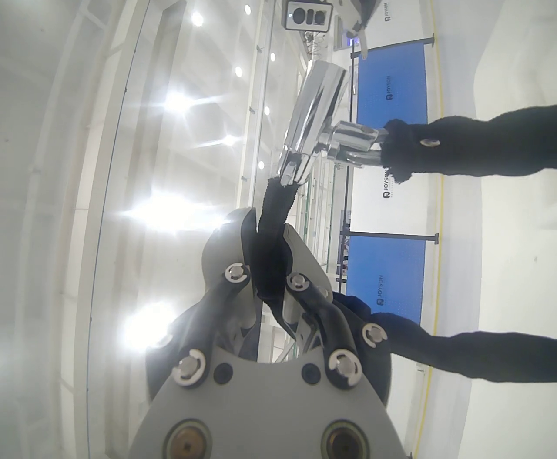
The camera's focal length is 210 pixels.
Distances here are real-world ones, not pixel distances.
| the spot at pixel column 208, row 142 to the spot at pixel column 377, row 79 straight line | 3.2 m |
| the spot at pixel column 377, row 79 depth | 2.9 m |
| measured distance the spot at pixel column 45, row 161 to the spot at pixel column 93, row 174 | 0.7 m |
